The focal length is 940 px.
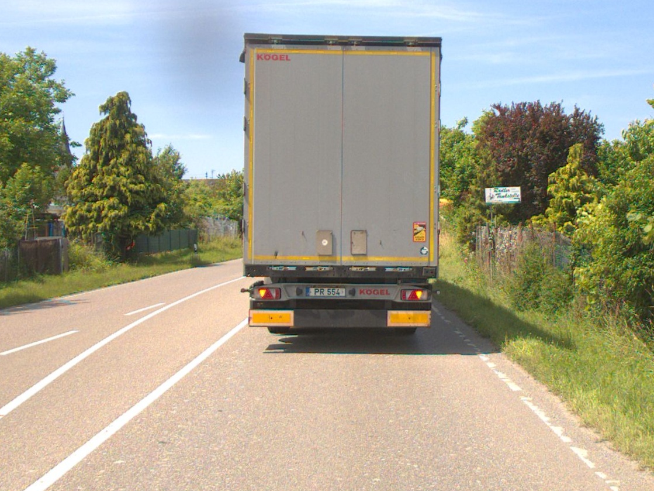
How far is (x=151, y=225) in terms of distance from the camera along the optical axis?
42.8m

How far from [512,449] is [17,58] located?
2304 inches

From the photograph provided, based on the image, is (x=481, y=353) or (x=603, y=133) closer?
(x=481, y=353)

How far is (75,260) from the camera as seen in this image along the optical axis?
38.1 meters

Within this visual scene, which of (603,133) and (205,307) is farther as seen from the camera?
(603,133)

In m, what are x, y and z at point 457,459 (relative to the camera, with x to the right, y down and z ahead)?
(0.92, 1.44, 6.61)

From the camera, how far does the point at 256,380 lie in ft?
33.4

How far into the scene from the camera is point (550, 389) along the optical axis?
9.42 meters

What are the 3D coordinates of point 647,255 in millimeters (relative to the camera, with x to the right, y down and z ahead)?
(4011, 122, 11601)

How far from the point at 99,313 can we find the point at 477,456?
13703mm

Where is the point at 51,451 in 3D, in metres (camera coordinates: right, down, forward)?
(-1.95, 1.39, 6.83)

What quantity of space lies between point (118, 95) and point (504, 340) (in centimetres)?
3441

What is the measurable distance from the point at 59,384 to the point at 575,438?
5402 millimetres

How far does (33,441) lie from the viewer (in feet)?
23.7

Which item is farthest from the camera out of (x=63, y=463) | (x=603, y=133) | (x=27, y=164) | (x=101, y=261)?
(x=27, y=164)

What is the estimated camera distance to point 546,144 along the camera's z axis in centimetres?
4240

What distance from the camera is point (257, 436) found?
7.36m

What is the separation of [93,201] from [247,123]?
32.9m

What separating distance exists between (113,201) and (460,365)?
33.0m

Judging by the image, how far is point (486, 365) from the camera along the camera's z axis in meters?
11.3

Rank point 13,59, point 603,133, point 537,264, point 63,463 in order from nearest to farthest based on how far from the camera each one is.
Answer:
point 63,463 < point 537,264 < point 603,133 < point 13,59

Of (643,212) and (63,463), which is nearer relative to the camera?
(63,463)

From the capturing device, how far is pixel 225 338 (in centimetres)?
1415
